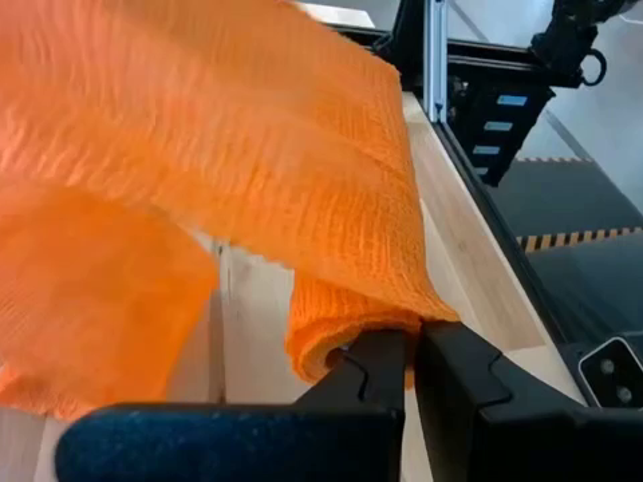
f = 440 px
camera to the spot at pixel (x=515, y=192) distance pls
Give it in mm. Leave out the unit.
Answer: 1657
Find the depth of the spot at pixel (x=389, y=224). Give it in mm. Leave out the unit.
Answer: 108
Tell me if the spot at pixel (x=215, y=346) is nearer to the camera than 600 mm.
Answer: Yes.
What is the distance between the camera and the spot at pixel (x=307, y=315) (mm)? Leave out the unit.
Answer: 96
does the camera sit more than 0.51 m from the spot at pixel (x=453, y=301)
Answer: No.
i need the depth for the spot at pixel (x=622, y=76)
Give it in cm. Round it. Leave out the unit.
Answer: 267
